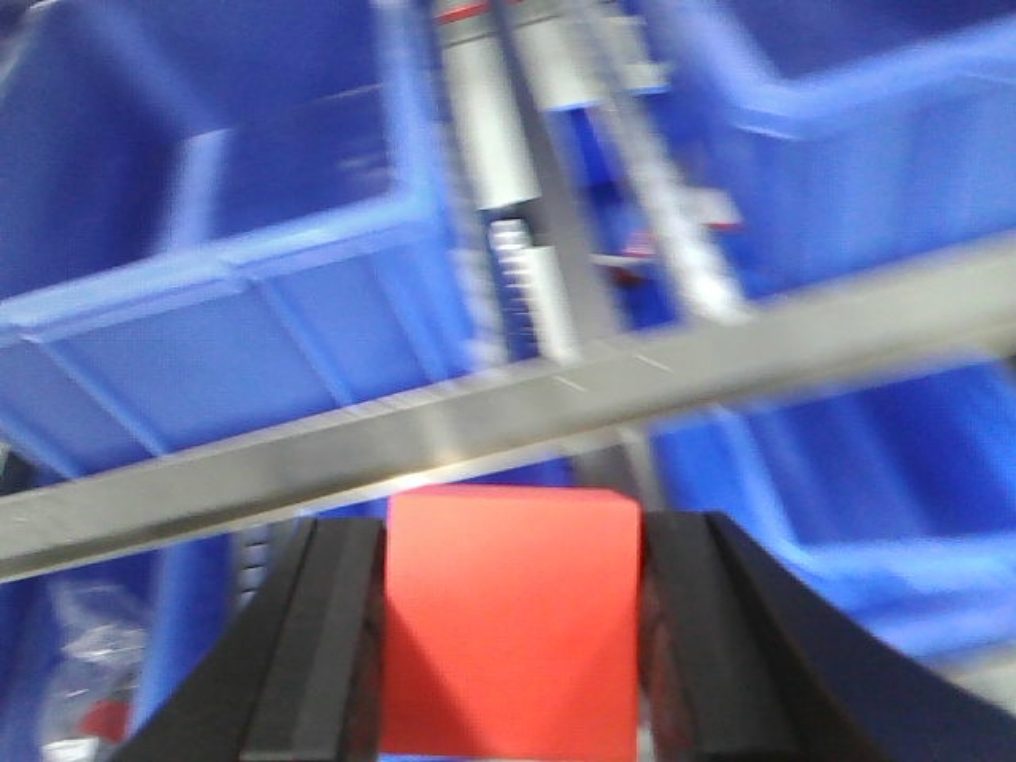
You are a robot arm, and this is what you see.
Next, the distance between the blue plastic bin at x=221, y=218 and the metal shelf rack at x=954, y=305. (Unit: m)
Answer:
Approximately 0.639 m
